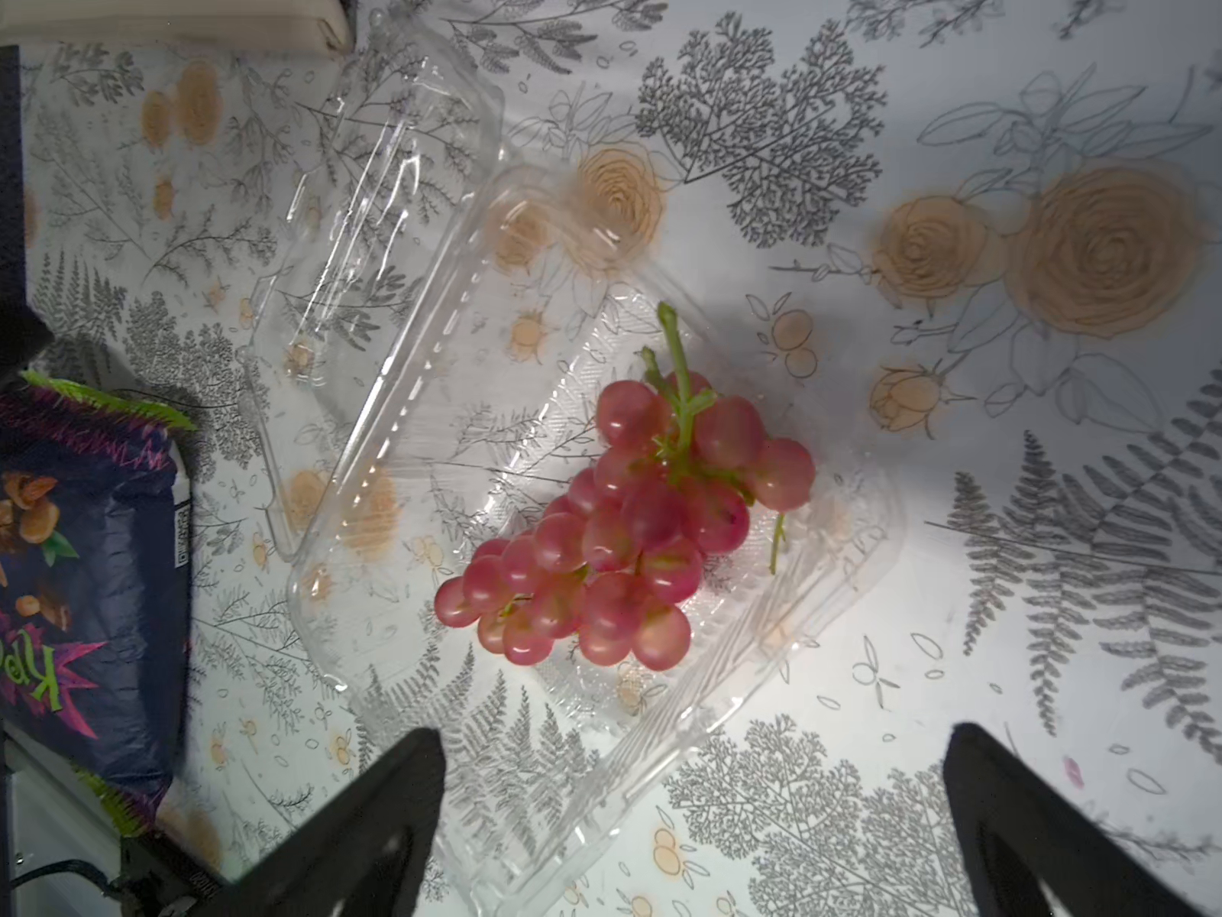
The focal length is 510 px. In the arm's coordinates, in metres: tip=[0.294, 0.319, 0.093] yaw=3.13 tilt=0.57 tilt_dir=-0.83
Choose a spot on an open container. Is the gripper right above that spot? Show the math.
Open container: pixel (330, 634)
Where the gripper would land: (789, 615)
Offset right in the picture: about -0.231 m
Offset up in the picture: about -0.042 m
Picture right, in the arm's axes = (cos(yaw), sin(yaw)) = (cos(3.13), sin(3.13)) = (-1.000, 0.012)
Picture up, in the arm's axes = (-sin(yaw), cos(yaw)) = (-0.012, -1.000)
Move = offset right * picture right + offset up * picture up = -0.231 * (-1.000, 0.012) + (-0.042) * (-0.012, -1.000) = (0.232, 0.039) m
New position = tip + move = (0.294, 0.319) + (0.232, 0.039) = (0.526, 0.358) m
Distance to move = sqrt(0.232^2 + 0.039^2) = 0.235 m
Lined up (within 0.02 m)? 0.235 >= 0.02, so no
